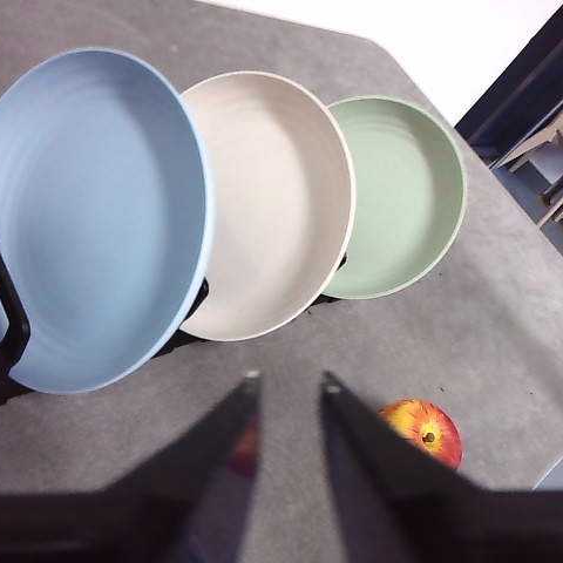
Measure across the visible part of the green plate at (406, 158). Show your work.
Real size ≈ 18.9 cm
Opposite edges: (394, 291), (398, 101)
Apparent size = √((398 − 394)² + (291 − 101)²) = 190 px
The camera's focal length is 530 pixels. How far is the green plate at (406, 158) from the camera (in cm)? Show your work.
Distance from the camera = focal length × real size ÷ apparent size = 530 × 18.9 ÷ 190 = 52.7 cm
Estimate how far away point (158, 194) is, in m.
0.32
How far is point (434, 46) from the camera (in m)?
1.31
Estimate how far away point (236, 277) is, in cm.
40.9
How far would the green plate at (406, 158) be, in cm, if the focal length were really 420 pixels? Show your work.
Distance from the camera = focal length × real size ÷ apparent size = 420 × 18.9 ÷ 190 = 41.8 cm
